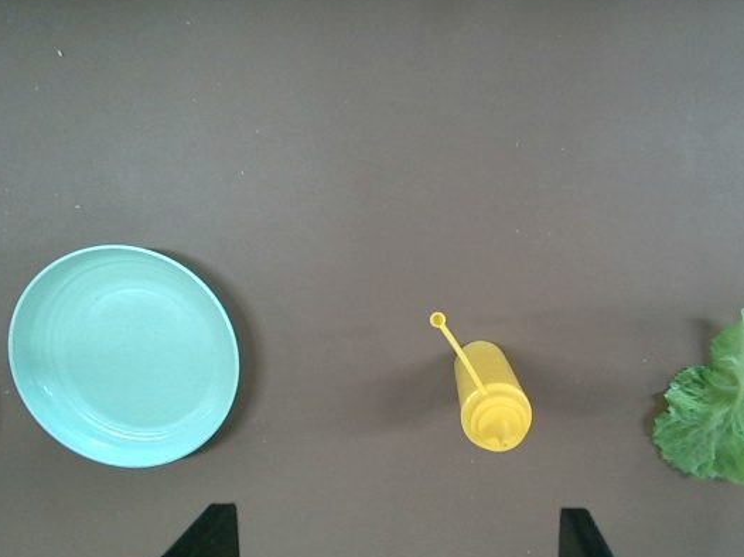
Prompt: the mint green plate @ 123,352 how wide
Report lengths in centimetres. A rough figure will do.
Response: Close to 20 cm.

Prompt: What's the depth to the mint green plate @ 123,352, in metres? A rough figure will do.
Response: The camera is 0.49 m from the mint green plate @ 123,352.

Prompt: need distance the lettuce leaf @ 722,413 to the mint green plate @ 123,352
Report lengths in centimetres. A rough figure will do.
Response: About 54 cm apart.

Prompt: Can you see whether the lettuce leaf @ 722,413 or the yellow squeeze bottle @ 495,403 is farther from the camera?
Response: The lettuce leaf, I'd say.

